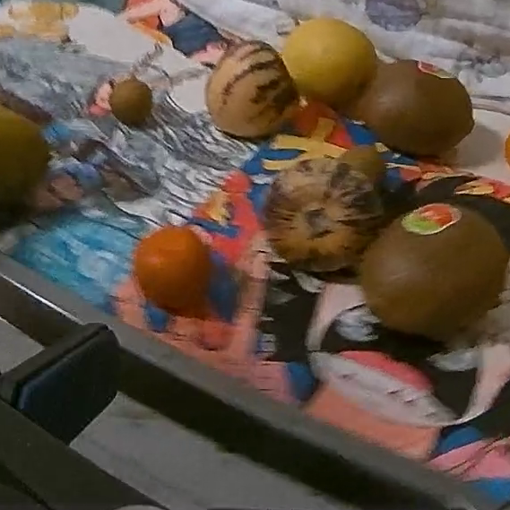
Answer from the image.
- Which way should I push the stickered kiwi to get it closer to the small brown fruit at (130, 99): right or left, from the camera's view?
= left
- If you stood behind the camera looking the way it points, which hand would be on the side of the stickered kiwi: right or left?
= right
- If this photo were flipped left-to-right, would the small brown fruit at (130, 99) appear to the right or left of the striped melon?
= right
